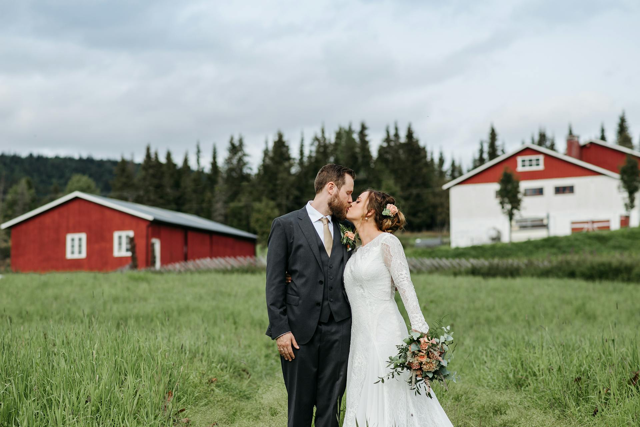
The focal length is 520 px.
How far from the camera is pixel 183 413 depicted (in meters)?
5.23

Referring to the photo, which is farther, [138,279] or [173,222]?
[173,222]

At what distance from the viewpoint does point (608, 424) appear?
4.76m

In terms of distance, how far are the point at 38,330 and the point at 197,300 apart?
731 cm

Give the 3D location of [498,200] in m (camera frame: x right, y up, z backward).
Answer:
(13.60, 1.03, -39.84)

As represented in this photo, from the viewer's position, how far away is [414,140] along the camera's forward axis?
3068 inches

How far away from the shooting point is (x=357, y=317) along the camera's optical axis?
419 cm

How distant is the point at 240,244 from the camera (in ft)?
126

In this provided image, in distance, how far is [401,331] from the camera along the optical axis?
4105 mm

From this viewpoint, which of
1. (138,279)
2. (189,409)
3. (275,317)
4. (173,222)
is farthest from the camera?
(173,222)

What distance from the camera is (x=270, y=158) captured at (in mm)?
76125

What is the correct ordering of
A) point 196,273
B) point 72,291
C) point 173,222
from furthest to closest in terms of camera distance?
point 173,222, point 196,273, point 72,291

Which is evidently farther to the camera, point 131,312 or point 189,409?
point 131,312

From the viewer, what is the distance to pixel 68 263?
2902cm

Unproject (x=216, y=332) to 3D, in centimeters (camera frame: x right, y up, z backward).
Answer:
(-167, -192, -841)

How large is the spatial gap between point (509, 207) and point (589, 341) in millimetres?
31764

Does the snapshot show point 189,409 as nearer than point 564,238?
Yes

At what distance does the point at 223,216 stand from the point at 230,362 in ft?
216

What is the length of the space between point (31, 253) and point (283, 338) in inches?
1179

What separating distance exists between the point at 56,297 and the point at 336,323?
1130 centimetres

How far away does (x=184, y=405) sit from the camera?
5.44 meters

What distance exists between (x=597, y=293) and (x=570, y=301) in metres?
1.80

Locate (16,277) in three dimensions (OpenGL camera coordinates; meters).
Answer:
(-10.56, -2.25, -18.20)
